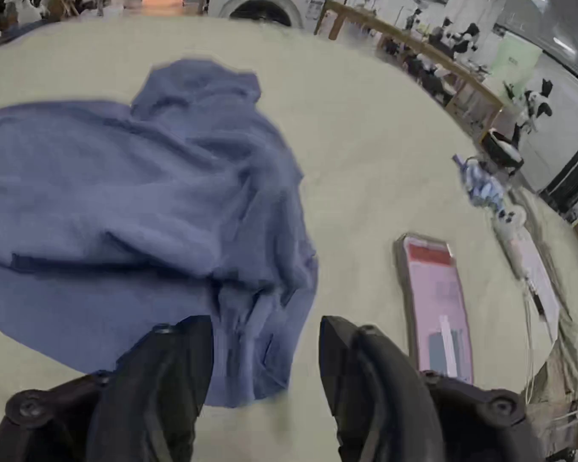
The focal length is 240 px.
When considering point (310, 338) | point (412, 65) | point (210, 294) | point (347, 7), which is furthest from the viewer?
point (412, 65)

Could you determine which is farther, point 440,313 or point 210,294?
point 440,313

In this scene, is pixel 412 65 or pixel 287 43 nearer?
pixel 287 43

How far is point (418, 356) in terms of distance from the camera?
0.548 ft

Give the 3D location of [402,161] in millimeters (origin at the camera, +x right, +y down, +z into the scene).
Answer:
(170, -100, 324)

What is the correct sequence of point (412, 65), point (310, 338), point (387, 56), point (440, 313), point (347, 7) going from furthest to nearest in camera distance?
point (387, 56) > point (412, 65) > point (347, 7) > point (440, 313) > point (310, 338)

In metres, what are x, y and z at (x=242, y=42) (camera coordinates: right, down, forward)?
(-0.099, -0.436, 0.441)

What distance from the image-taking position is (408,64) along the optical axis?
3.786 meters

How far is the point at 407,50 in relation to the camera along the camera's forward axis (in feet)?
13.177

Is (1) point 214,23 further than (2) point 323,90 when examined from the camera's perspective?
Yes

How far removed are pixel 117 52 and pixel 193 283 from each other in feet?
1.645

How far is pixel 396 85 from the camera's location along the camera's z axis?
58.3 cm

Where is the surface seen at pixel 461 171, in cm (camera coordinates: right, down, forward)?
(34.5, -10.9, 39.6)

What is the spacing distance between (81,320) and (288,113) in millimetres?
316

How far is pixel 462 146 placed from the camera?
499 millimetres

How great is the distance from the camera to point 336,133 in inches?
11.97

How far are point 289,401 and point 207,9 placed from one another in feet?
4.960

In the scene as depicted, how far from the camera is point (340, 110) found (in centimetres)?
34.9

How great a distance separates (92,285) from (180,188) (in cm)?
9.2

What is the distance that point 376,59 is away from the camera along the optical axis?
768mm

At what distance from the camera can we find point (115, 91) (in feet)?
0.768

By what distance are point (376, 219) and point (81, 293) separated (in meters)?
0.264

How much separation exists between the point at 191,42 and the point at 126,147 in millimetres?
396
